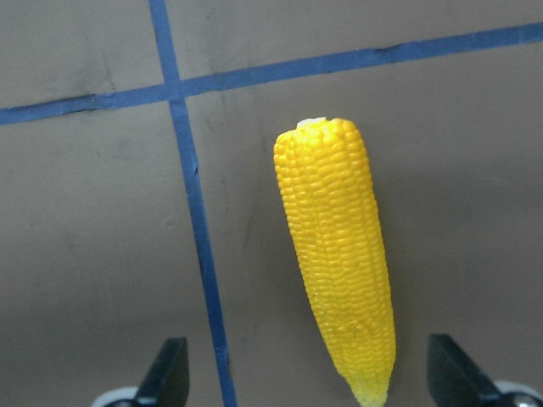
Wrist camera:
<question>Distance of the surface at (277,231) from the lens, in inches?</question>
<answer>9.9 in</answer>
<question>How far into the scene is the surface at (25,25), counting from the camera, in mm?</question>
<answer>241 mm</answer>
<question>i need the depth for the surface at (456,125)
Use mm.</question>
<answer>230 mm</answer>
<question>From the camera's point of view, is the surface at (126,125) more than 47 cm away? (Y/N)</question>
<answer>N</answer>
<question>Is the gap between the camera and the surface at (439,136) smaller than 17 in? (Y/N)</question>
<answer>Y</answer>
